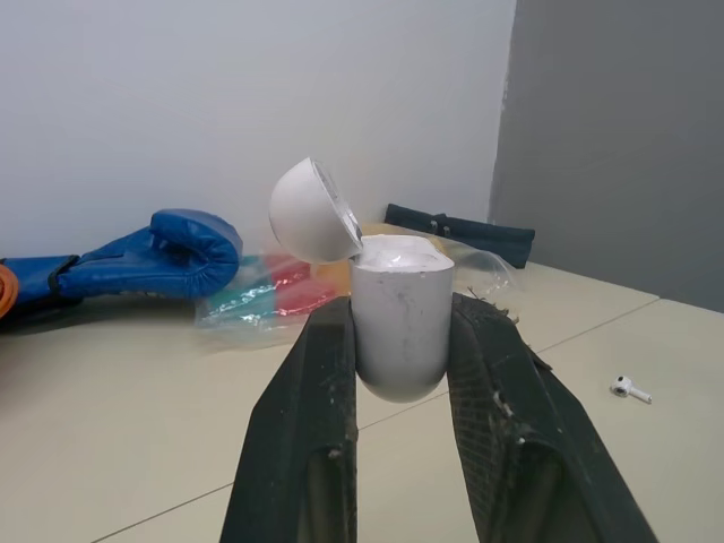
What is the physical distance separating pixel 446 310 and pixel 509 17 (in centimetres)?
101.6

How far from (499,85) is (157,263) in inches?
30.83

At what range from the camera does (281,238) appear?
0.087 meters

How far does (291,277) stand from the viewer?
571 millimetres

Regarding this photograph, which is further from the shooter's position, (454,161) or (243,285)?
(454,161)

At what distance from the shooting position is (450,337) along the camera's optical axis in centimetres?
8.7

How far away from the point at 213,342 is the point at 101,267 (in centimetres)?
16.9

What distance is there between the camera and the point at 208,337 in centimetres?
46.6

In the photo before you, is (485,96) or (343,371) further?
(485,96)

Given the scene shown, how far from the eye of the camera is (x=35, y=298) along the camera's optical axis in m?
0.481

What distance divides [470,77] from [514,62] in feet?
0.370

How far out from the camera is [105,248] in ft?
1.788

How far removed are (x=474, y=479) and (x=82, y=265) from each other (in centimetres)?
55.7

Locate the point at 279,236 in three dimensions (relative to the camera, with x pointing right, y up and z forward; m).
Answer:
(-0.016, 0.007, 0.086)

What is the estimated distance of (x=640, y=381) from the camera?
14.97 inches

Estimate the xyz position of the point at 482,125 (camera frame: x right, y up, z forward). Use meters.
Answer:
(0.260, 0.315, 0.944)

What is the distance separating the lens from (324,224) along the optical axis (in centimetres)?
8.3

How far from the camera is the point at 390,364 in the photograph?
8.3 cm

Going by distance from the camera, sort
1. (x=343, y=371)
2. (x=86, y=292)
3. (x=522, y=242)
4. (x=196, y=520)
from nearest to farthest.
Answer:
(x=343, y=371) → (x=196, y=520) → (x=86, y=292) → (x=522, y=242)

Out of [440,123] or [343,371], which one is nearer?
[343,371]

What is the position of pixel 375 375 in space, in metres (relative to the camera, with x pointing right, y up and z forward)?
(0.003, -0.020, 0.085)

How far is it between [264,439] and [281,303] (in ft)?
1.544

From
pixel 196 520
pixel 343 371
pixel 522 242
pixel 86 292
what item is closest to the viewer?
pixel 343 371
